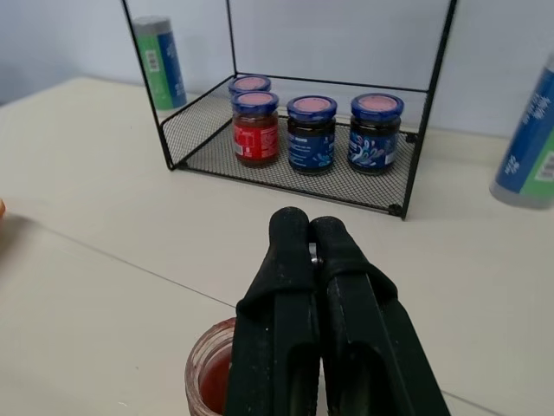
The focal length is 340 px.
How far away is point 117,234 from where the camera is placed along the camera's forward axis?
35.5 cm

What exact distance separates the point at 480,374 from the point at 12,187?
533 millimetres

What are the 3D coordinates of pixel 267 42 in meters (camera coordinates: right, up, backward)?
(-0.007, 0.249, -0.508)

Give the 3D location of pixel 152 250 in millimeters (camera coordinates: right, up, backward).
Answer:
(-118, -42, -333)

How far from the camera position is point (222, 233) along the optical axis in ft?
1.141

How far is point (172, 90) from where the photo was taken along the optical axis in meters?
0.511

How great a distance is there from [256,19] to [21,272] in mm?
439

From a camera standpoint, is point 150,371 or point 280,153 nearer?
point 150,371

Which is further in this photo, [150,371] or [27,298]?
[27,298]

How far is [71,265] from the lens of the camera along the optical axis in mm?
324

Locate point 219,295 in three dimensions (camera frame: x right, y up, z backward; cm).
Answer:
(-4.5, -7.4, -28.8)

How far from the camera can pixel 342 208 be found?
36.6 cm

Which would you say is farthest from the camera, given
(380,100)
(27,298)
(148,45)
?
(148,45)

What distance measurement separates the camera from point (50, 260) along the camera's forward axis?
0.330 metres

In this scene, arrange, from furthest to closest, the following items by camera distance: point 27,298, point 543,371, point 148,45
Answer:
point 148,45
point 27,298
point 543,371

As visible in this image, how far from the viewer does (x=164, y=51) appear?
48.3cm

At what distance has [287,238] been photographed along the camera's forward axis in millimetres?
84

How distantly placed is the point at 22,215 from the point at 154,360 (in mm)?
264

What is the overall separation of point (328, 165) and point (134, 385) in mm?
295

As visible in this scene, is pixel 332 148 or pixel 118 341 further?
pixel 332 148

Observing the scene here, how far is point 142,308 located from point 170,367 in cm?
6.1

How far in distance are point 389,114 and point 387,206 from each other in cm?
9.7

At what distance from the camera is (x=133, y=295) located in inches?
11.53
